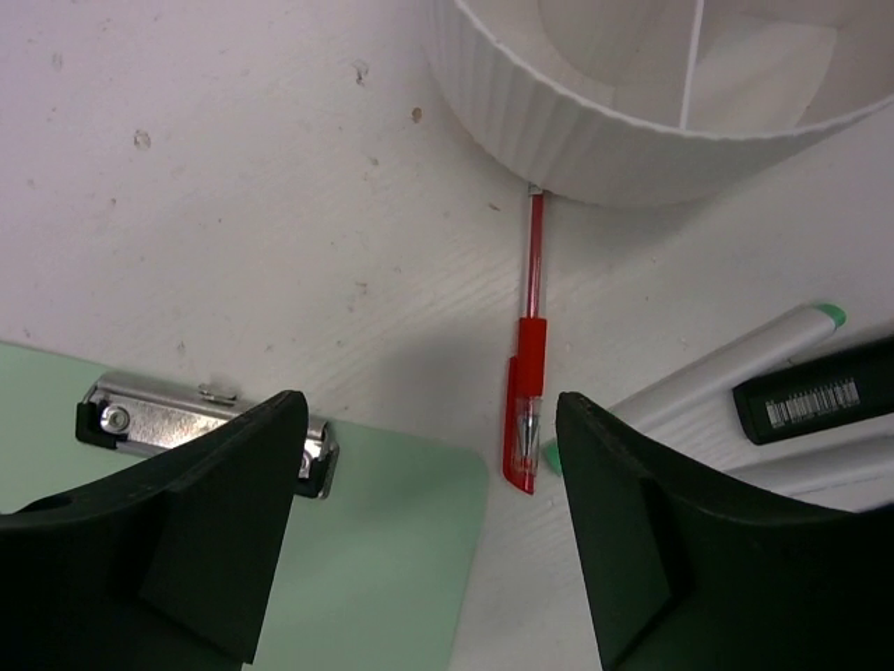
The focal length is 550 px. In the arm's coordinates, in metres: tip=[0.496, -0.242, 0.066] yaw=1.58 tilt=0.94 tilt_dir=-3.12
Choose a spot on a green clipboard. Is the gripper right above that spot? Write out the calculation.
Green clipboard: pixel (363, 573)
Spot straight below the gripper: (439, 393)
Offset right in the picture ~ -0.031 m
Offset up in the picture ~ -0.070 m
Picture right, in the arm's axes = (cos(yaw), sin(yaw)) = (cos(1.58), sin(1.58)) = (-0.009, 1.000)
Picture up, in the arm's axes = (-sin(yaw), cos(yaw)) = (-1.000, -0.009)
Move = offset right * picture right + offset up * picture up = -0.031 * (-0.009, 1.000) + (-0.070) * (-1.000, -0.009) = (0.070, -0.030) m
Goal = tip + move = (0.496, -0.242) + (0.070, -0.030) = (0.566, -0.272) m
Distance to move = sqrt(0.070**2 + (-0.030)**2) = 0.076 m
Lined up (within 0.02 m)? 0.076 >= 0.02, so no
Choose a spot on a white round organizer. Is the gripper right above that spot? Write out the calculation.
White round organizer: pixel (629, 133)
Spot straight below the gripper: (439, 393)
Offset right in the picture ~ 0.048 m
Offset up in the picture ~ 0.062 m
Picture right, in the arm's axes = (cos(yaw), sin(yaw)) = (cos(1.58), sin(1.58)) = (-0.009, 1.000)
Picture up, in the arm's axes = (-sin(yaw), cos(yaw)) = (-1.000, -0.009)
Move = offset right * picture right + offset up * picture up = 0.048 * (-0.009, 1.000) + 0.062 * (-1.000, -0.009) = (-0.062, 0.047) m
Goal = tip + move = (0.496, -0.242) + (-0.062, 0.047) = (0.434, -0.195) m
Distance to move = sqrt((-0.062)**2 + 0.047**2) = 0.078 m
Lined up (within 0.02 m)? 0.078 >= 0.02, so no
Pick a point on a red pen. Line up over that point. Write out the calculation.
Red pen: pixel (527, 380)
Spot straight below the gripper: (439, 393)
Offset right in the picture ~ 0.032 m
Offset up in the picture ~ 0.004 m
Picture right, in the arm's axes = (cos(yaw), sin(yaw)) = (cos(1.58), sin(1.58)) = (-0.009, 1.000)
Picture up, in the arm's axes = (-sin(yaw), cos(yaw)) = (-1.000, -0.009)
Move = offset right * picture right + offset up * picture up = 0.032 * (-0.009, 1.000) + 0.004 * (-1.000, -0.009) = (-0.004, 0.032) m
Goal = tip + move = (0.496, -0.242) + (-0.004, 0.032) = (0.492, -0.210) m
Distance to move = sqrt((-0.004)**2 + 0.032**2) = 0.032 m
Lined up before the move (within 0.02 m)? 0.032 >= 0.02, so no
